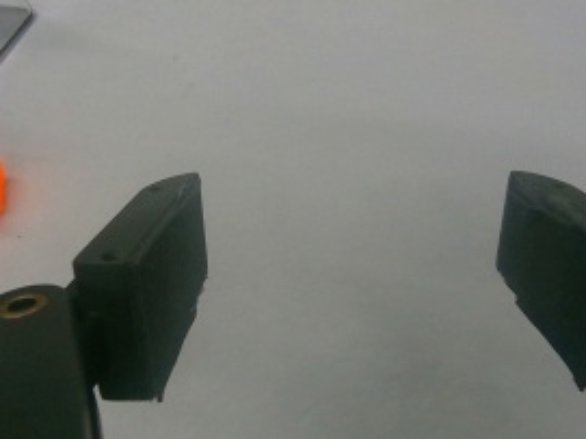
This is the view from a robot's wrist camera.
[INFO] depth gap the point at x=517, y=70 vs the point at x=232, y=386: 1.8 in
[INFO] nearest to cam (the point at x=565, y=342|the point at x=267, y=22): The point at x=565, y=342
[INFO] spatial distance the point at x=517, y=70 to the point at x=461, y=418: 5.2 in
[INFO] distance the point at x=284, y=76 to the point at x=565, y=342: 5.7 in
